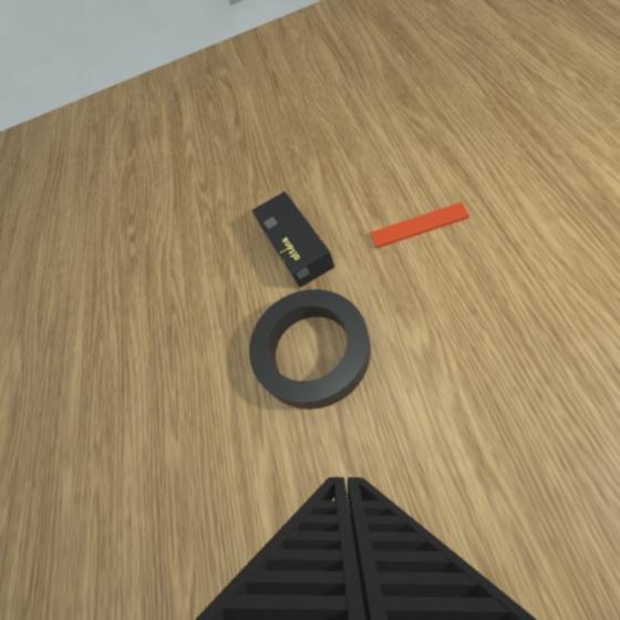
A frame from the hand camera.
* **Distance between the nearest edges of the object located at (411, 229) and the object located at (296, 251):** 0.049 meters
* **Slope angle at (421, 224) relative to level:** 1°
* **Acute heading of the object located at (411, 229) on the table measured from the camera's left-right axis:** 13°
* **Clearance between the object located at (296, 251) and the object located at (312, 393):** 0.019 meters
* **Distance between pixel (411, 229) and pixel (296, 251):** 0.127 meters
